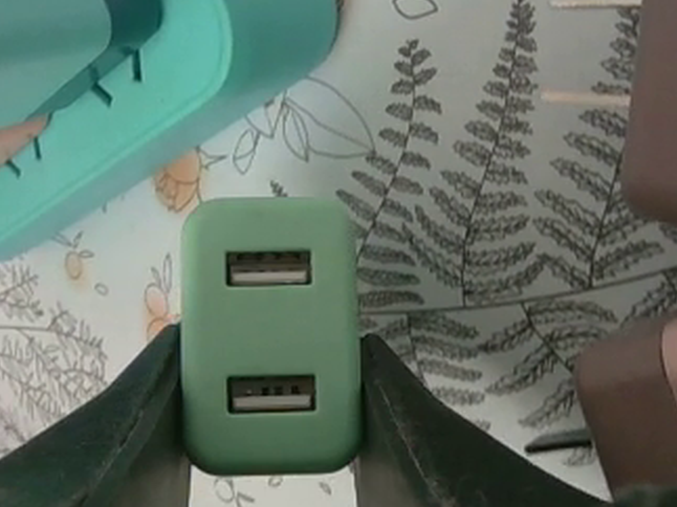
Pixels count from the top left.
the plug camera depth (centimeters): 12.0
the triangular block camera depth (centimeters): 15.5
the plug grasp width (centimeters): 2.5
